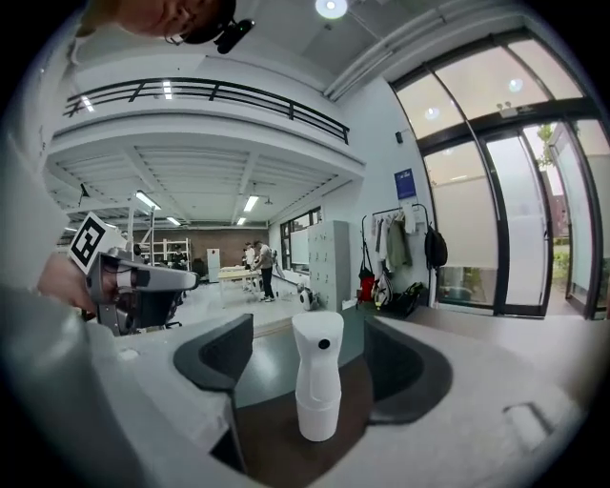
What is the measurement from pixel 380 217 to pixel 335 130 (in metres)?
2.025

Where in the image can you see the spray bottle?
[316, 386]

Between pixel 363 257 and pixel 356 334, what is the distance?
1223 millimetres

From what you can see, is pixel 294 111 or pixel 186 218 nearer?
pixel 294 111

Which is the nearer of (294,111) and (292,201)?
(294,111)

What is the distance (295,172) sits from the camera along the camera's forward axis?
8.885 ft

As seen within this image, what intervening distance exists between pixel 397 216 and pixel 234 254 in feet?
19.314

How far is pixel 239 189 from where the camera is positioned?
2.916 meters

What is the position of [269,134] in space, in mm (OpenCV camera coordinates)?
(-473, -1369, 1511)

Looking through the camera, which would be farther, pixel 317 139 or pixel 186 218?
pixel 186 218

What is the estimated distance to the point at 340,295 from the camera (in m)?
2.657

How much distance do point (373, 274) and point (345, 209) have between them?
4.739 ft

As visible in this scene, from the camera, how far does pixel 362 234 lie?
7.529ft

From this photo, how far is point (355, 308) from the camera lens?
2.153 meters

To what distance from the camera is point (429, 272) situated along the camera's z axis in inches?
55.72

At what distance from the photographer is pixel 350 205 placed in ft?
9.119

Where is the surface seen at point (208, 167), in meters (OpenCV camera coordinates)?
(-1.752, -1.374, 2.080)

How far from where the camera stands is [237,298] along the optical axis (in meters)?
3.623
